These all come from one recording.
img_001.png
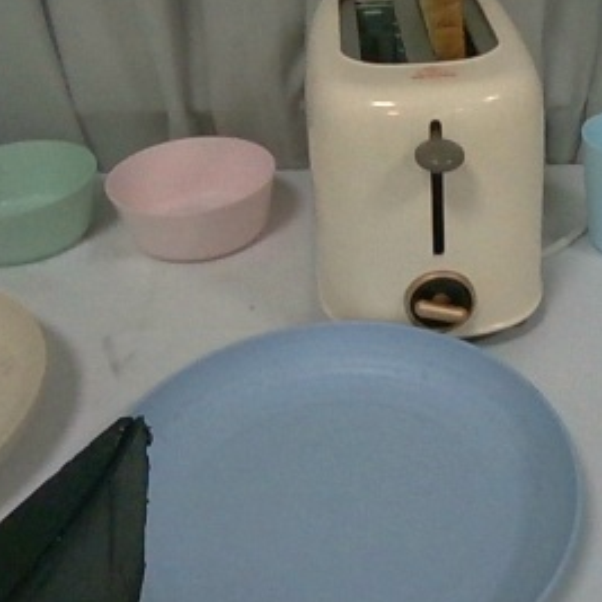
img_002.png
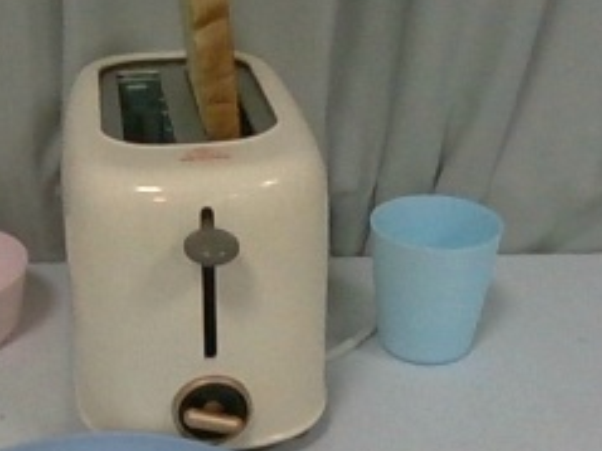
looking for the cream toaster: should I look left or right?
left
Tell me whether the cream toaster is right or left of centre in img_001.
right
